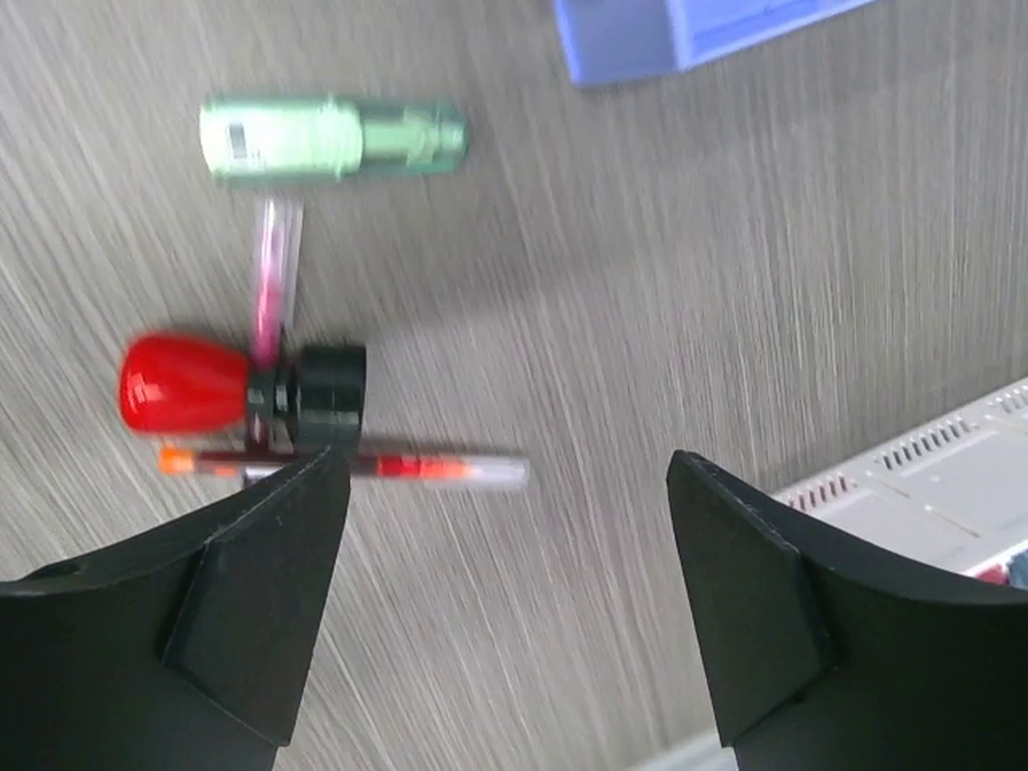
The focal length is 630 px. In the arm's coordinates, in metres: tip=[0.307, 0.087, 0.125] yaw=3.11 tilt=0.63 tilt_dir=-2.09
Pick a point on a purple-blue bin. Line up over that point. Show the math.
Purple-blue bin: at (619, 40)
Spot straight below the gripper: (419, 344)
Error right in the image: about 0.058 m
Error up in the image: about 0.104 m
Image right, in the arm's axes = (cos(yaw), sin(yaw)) = (cos(3.11), sin(3.11)) = (-1.000, 0.032)
Image up, in the arm's axes = (-sin(yaw), cos(yaw)) = (-0.032, -1.000)
Move = error right * image right + error up * image up = 0.058 * (-1.000, 0.032) + 0.104 * (-0.032, -1.000) = (-0.061, -0.102) m
Target = tip + move = (0.307, 0.087) + (-0.061, -0.102) = (0.246, -0.015) m
Length of the move = sqrt((-0.061)^2 + (-0.102)^2) = 0.119 m
Lined up already (within 0.02 m)? 0.119 >= 0.02, so no
